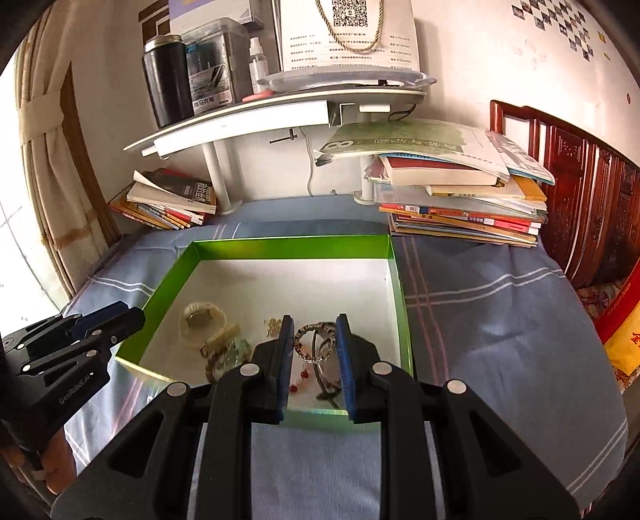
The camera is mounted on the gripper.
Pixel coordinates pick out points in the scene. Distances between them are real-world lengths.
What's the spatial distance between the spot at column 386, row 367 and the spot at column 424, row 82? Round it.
roughly 33 centimeters
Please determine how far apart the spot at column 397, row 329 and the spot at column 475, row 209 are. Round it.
roughly 23 centimeters
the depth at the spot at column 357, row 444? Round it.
roughly 17 centimeters
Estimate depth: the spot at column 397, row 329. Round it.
roughly 22 centimeters
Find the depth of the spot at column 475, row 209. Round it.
roughly 31 centimeters
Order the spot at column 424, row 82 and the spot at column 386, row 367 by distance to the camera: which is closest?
the spot at column 386, row 367
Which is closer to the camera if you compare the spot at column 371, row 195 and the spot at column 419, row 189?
the spot at column 419, row 189
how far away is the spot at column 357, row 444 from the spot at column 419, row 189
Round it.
roughly 32 centimeters
